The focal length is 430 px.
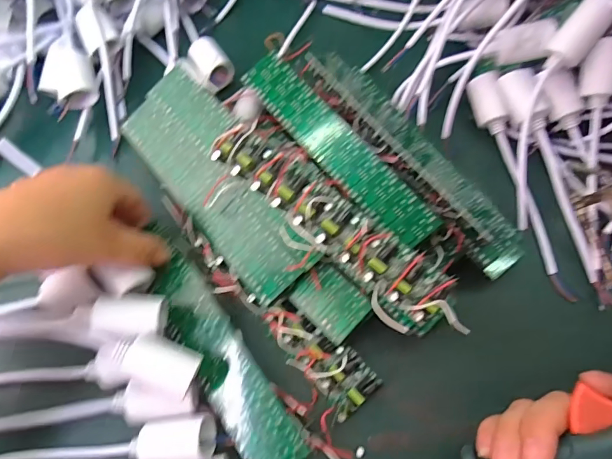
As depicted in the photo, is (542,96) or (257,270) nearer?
(257,270)

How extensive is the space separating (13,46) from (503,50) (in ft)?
1.42

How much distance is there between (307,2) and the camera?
18.33 inches

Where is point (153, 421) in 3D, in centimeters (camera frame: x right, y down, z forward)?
(-10.0, 12.6, 28.3)

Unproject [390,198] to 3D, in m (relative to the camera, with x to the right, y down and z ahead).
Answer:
(0.063, -0.023, 0.325)

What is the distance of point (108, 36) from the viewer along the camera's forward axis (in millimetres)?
389

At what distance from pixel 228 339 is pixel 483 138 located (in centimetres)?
29.0

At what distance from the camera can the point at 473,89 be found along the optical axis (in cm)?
39.4

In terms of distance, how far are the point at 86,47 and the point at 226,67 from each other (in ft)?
0.42

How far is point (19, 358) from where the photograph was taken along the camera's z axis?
347mm

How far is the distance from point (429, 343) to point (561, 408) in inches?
3.74

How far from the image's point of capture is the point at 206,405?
0.980 feet

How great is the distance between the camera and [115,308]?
281mm

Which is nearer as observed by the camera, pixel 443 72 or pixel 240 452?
pixel 240 452

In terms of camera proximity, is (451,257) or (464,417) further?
(451,257)

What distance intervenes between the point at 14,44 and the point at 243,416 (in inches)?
15.02

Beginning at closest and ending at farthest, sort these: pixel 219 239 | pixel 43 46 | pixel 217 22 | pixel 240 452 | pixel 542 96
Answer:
pixel 240 452 < pixel 219 239 < pixel 542 96 < pixel 43 46 < pixel 217 22

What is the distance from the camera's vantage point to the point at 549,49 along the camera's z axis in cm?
34.3

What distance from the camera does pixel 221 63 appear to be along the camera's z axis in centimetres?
40.1

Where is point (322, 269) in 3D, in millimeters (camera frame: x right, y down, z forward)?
(12, 29, 316)

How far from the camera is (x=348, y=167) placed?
1.107ft

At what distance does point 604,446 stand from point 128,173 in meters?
0.39

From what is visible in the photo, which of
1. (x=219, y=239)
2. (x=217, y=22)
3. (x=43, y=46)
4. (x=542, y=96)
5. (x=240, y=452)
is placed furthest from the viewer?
(x=217, y=22)
